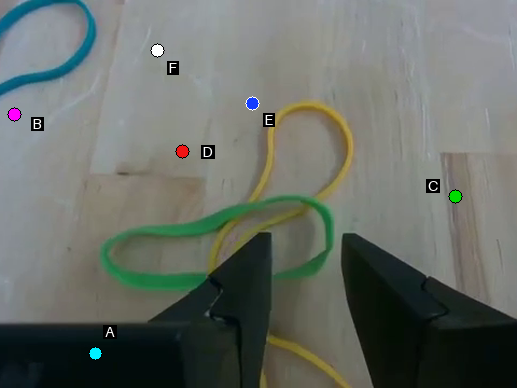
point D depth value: 0.133 meters
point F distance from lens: 0.147 meters
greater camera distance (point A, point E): point E
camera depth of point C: 0.123 meters
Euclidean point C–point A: 0.125 meters
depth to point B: 0.141 meters
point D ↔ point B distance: 0.068 meters
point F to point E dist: 0.047 meters
